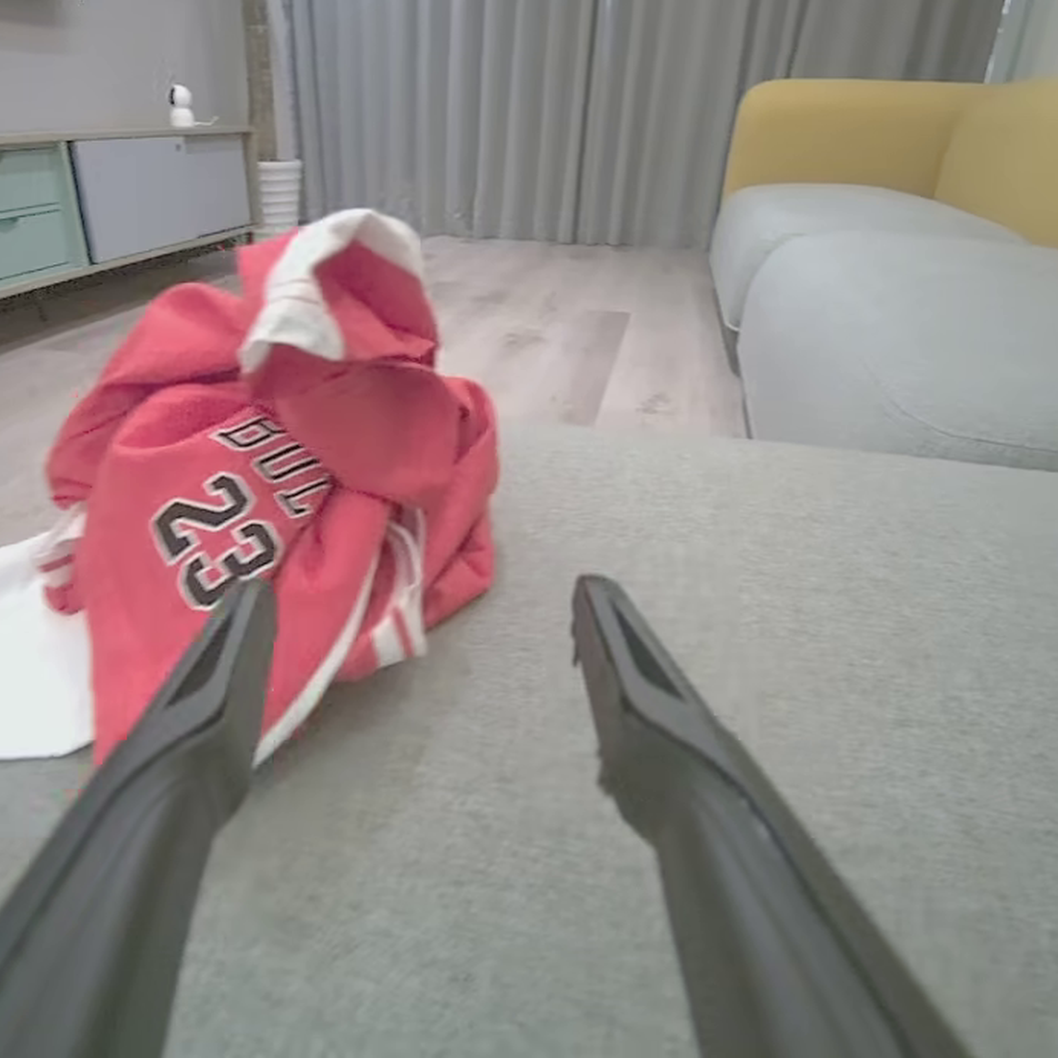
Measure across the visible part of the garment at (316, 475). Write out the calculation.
True span ~ 18.3 cm
Edges: (47, 596), (486, 399)
Span in pixels = sqrt((486 - 47)**2 + (596 - 399)**2) = 481 px
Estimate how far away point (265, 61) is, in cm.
294.0
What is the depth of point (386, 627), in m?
0.223
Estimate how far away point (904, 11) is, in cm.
280.6
